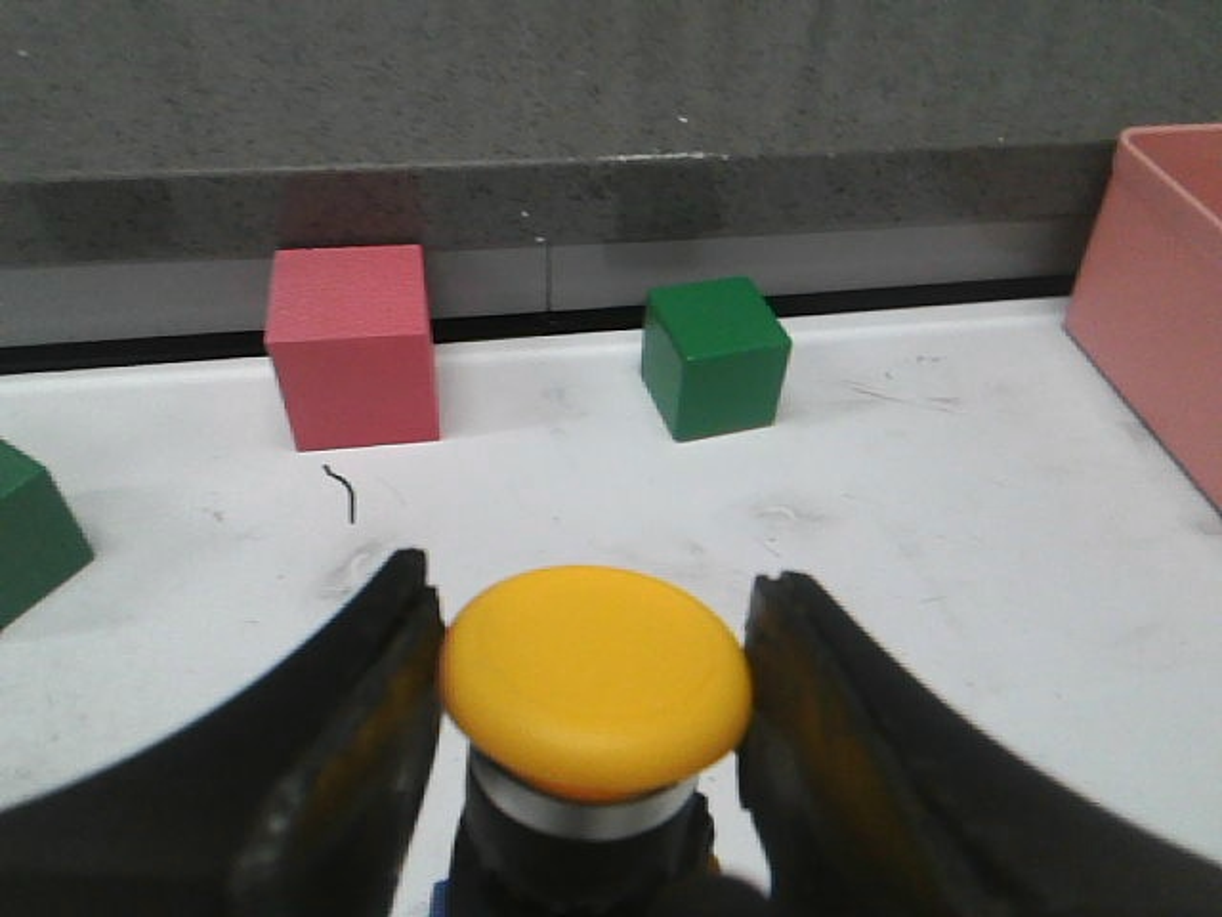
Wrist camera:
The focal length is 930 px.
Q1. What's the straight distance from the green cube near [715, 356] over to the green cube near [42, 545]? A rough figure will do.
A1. 10 inches

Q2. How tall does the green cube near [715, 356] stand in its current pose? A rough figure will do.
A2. 2 inches

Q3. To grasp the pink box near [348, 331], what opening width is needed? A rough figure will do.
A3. 2 inches

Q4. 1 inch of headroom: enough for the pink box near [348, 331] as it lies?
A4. no

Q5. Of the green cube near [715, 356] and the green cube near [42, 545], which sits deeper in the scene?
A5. the green cube near [715, 356]

